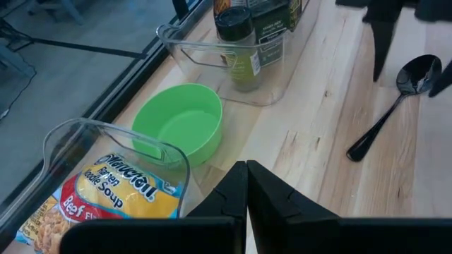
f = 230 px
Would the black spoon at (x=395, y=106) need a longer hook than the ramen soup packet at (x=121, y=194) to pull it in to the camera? yes
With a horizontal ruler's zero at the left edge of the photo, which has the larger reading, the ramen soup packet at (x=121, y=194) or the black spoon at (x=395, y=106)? the black spoon
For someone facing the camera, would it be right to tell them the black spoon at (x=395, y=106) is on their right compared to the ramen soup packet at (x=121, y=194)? no
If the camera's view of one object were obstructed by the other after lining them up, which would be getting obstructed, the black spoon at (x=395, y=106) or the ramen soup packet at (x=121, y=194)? the black spoon
